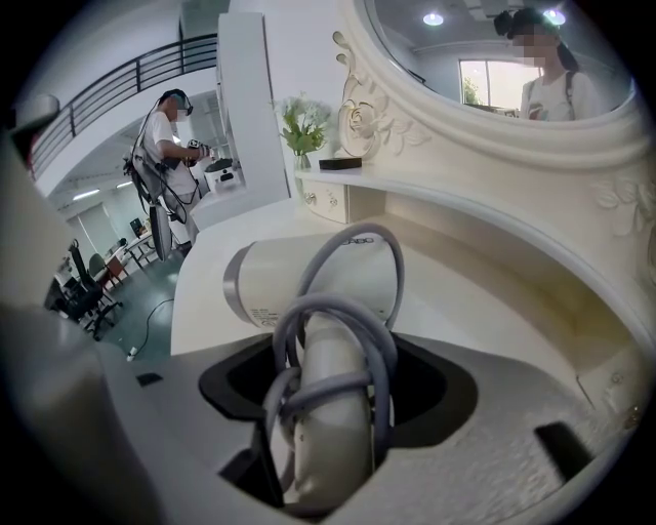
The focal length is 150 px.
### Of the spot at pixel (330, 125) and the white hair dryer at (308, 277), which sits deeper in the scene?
the spot at pixel (330, 125)

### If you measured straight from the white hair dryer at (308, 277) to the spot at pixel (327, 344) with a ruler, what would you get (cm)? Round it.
4cm

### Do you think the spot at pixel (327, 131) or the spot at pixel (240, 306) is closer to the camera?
the spot at pixel (240, 306)

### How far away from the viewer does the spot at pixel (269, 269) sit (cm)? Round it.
10cm

